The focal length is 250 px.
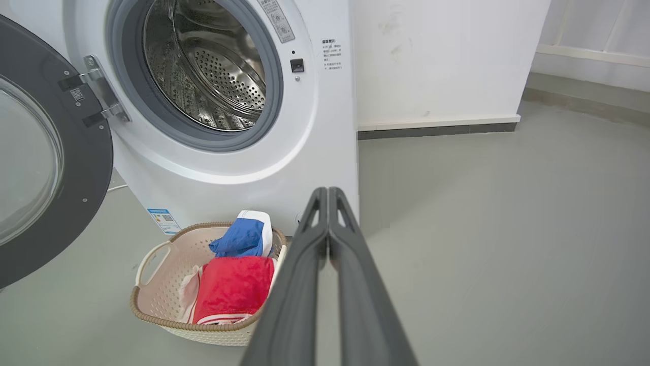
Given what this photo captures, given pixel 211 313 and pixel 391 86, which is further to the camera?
pixel 391 86

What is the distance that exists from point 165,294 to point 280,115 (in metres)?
0.475

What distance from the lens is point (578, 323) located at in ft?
1.573

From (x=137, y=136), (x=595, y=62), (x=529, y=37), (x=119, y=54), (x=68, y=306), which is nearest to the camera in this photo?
(x=119, y=54)

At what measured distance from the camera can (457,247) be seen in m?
0.659

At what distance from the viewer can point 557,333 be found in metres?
0.473

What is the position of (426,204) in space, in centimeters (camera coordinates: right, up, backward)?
(33.1, -7.4, -80.0)

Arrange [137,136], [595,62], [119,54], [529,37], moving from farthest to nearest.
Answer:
[595,62], [529,37], [137,136], [119,54]

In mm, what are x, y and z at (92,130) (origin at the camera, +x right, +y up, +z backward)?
(-458, 101, -490)

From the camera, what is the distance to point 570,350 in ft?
1.456

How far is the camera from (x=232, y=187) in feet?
2.025

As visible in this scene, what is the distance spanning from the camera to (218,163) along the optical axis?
0.598 m

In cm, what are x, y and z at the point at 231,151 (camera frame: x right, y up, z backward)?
(-20.6, 6.8, -57.6)

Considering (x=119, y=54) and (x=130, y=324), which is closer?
(x=119, y=54)

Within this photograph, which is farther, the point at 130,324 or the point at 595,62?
the point at 595,62

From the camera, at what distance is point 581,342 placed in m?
0.450

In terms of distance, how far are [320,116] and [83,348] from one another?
772 millimetres

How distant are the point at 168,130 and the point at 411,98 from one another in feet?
2.884

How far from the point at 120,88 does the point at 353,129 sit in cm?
48.6

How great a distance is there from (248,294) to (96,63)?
0.550m

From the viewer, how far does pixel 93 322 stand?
617 millimetres

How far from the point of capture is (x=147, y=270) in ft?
1.748

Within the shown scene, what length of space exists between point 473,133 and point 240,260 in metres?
1.063
